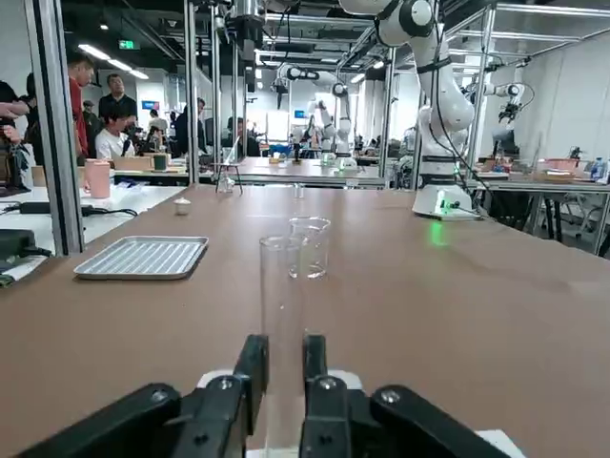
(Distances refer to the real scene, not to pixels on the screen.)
**Question:** Between the point at (446,101) and the point at (454,195), what's the distance?
**Answer:** About 31.7 centimeters.

**Question:** Between the point at (124,385) and the point at (228,427), what's the distance?
**Answer:** About 33.7 centimeters.

**Question:** Between the point at (46,426) and the point at (386,381), what's the distance?
**Answer:** About 31.4 centimeters.

**Question:** How far is the point at (446,114) from me, looking through this camera?
**Answer:** I'd estimate 116.1 centimeters.

**Question:** Report the depth value at the point at (446,101).
**Answer:** Depth: 114.2 centimeters.

**Question:** Depth estimate for the point at (46,426), please.
**Answer:** The camera is 31.0 centimeters from the point at (46,426).

